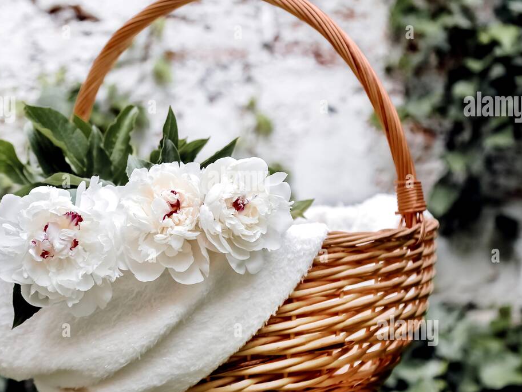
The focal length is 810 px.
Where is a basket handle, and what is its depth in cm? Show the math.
Location: (308, 17)
Edge pixels: (142, 11), (401, 124)
Span in the image = √((401 - 142)² + (124 - 11)²) = 283 px
Physical span ≈ 28.9 cm
Depth = focal length · physical span / span in the image = 810 · 28.9 / 283 = 82.7 cm
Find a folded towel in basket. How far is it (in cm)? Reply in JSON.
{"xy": [150, 320], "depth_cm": 73.1}
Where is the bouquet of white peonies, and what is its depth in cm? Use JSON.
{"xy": [120, 210], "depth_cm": 71.7}
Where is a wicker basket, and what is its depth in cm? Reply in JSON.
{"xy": [345, 267], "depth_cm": 75.8}
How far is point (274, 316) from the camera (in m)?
0.751
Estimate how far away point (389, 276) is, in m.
0.785
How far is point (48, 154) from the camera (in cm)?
85.9
